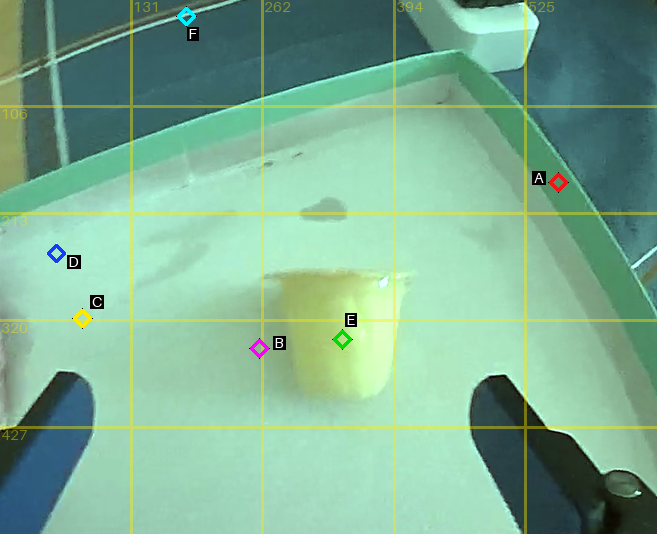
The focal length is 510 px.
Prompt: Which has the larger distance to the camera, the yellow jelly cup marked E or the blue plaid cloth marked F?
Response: The blue plaid cloth

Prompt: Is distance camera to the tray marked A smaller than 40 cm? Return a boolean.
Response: True

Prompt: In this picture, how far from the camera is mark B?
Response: 17.0 cm

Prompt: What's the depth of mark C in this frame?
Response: 17.1 cm

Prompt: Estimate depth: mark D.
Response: 18.0 cm

